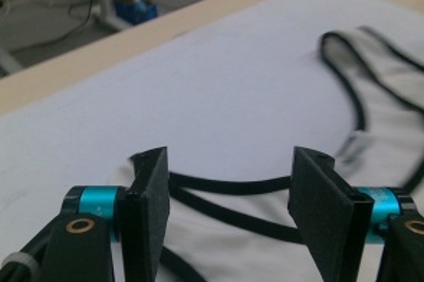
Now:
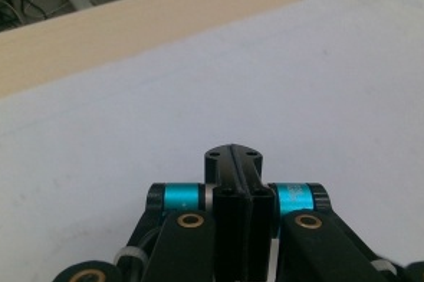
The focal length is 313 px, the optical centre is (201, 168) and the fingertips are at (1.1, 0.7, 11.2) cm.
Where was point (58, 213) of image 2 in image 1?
[6, 188]
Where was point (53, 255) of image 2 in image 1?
[5, 209]
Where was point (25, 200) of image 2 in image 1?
out of view
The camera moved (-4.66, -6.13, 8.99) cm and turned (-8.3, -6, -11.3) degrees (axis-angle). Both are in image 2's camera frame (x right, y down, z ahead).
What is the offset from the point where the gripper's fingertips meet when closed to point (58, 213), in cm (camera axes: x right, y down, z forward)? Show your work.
Match in image 1: (6, 188)
Lens distortion: small
With the camera's turn undone = (6, 188) rotated by (8.3, 6, 11.3) degrees = (51, 109)
Disparity in y = 109 − 213 = -104 px
Pixels from centre = 109 − 168 = -59 px
Depth = (focal length × move down − pixels from centre × move ahead) ÷ disparity = (313 × (-6.13) − (-59) × 8.99) ÷ (-104) = (-1918.69 − (-530.41)) ÷ (-104) = -1388.28 ÷ (-104) = 13.3 cm
Right of the camera = (x − centre x) × depth ÷ focal length = (58 − 201) × 13.3 ÷ 313 = -6.1 cm
Down from the camera = (y − centre y) × depth ÷ focal length = (213 − 168) × 13.3 ÷ 313 = 1.9 cm
From the fingertips = (right, down, depth) − fingertips = (-6.1, 1.9, 13.3) − (1.1, 0.7, 11.2) = (-7.2, 1.2, 2.1) cm
Is that point where the fingertips would close? no
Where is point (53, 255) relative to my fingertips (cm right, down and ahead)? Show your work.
Match in image 1: (5, 209)
Lens distortion: small
With the camera's turn undone = (5, 209) rotated by (8.3, 6, 11.3) degrees = (48, 129)
Disparity in y = 129 − 255 = -126 px
Pixels from centre = 129 − 168 = -39 px
Depth = (focal length × move down − pixels from centre × move ahead) ÷ disparity = (313 × (-6.13) − (-39) × 8.99) ÷ (-126) = (-1918.69 − (-350.61)) ÷ (-126) = -1568.08 ÷ (-126) = 12.4 cm
Right of the camera = (x − centre x) × depth ÷ focal length = (53 − 201) × 12.4 ÷ 313 = -5.9 cm
Down from the camera = (y − centre y) × depth ÷ focal length = (255 − 168) × 12.4 ÷ 313 = 3.4 cm
From the fingertips = (right, down, depth) − fingertips = (-5.9, 3.4, 12.4) − (1.1, 0.7, 11.2) = (-7.0, 2.7, 1.2) cm
Is that point where the fingertips would close? no
